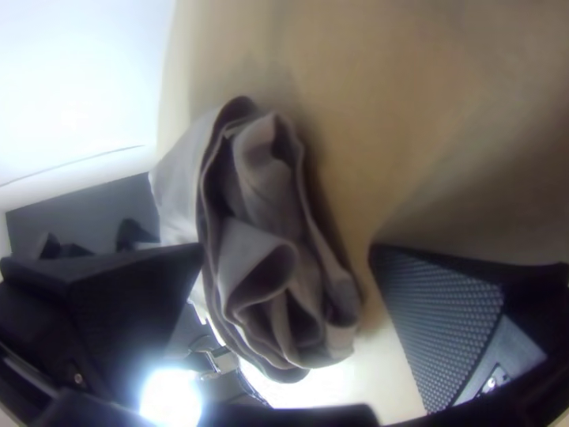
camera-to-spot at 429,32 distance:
6.0 cm
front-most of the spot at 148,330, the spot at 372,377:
the spot at 148,330
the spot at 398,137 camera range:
8.7 cm
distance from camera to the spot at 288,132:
12.2 cm
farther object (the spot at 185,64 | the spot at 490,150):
the spot at 185,64
